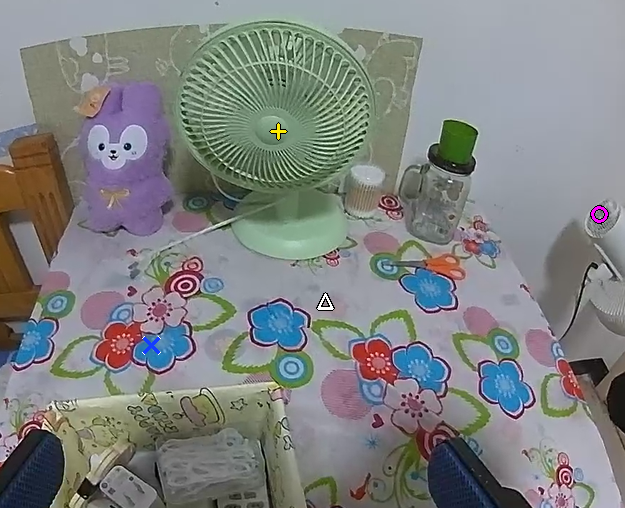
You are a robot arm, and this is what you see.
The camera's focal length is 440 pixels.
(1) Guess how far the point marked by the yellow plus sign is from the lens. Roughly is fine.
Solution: 441 mm.
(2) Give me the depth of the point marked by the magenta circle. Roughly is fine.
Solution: 744 mm.
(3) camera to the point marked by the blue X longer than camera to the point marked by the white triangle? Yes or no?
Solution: No.
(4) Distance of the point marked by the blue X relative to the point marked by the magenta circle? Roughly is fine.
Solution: 836 mm.
